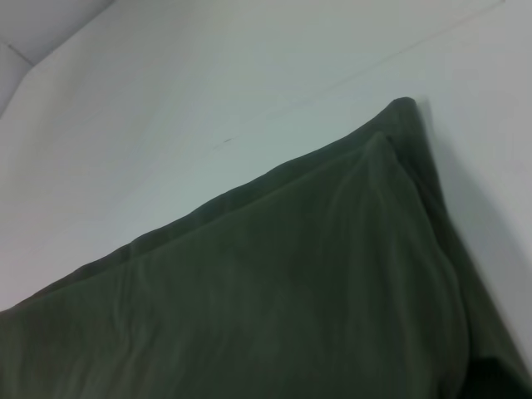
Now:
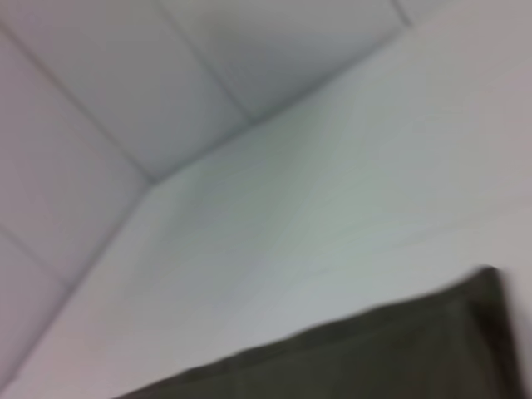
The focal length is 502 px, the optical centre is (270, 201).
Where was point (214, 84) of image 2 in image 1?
out of view
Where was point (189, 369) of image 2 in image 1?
[85, 265]
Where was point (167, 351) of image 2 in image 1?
[60, 249]
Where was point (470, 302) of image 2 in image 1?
[384, 139]
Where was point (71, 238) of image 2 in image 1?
out of view
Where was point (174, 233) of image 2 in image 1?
[54, 119]
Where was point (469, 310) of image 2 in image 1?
[384, 149]
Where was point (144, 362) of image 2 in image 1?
[37, 264]
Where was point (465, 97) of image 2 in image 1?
out of view
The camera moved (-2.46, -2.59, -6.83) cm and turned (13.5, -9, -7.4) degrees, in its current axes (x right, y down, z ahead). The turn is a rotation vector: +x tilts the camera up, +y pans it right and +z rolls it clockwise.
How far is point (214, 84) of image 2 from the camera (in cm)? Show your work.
In image 1: out of view, so can't triangulate
Depth ≈ 111.1 cm
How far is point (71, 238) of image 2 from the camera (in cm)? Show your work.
In image 1: out of view, so can't triangulate
Depth ≈ 116.6 cm
